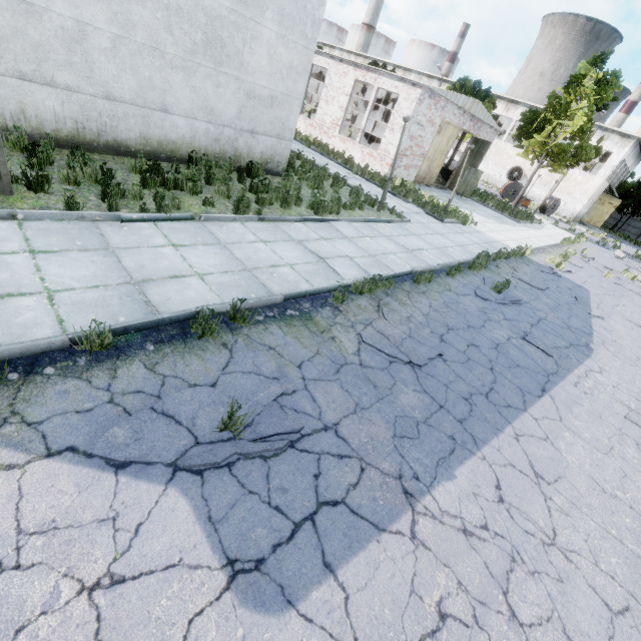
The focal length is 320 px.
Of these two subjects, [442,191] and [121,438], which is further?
[442,191]

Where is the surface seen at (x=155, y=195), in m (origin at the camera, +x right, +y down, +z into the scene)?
(-3.60, -2.72, 7.00)

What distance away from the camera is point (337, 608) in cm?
251

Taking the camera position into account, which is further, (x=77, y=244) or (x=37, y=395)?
(x=77, y=244)

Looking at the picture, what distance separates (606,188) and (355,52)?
149ft

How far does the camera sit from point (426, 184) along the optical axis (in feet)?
77.7

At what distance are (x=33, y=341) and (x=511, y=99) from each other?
55975 millimetres

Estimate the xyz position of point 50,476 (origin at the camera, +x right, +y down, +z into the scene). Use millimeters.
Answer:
(-2183, 1259, 2592)

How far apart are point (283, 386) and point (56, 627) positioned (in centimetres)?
266

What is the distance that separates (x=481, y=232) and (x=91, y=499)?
714 inches

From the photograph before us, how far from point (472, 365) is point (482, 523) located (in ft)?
10.1

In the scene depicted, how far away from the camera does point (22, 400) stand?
2979mm

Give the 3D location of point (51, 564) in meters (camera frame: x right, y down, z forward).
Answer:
(-1.85, 1.68, 2.20)

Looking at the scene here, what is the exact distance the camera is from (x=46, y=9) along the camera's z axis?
6.34m

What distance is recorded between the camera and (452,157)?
1123 inches

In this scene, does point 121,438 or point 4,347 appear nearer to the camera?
point 121,438

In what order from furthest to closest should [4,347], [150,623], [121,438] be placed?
[4,347] → [121,438] → [150,623]

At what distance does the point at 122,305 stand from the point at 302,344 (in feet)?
8.32

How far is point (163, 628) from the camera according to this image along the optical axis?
84.1 inches

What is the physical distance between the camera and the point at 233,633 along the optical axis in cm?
222

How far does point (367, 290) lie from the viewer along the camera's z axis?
668 cm

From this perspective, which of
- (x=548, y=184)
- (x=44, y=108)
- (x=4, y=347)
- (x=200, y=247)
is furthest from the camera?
(x=548, y=184)

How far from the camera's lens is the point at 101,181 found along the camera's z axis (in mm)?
6848
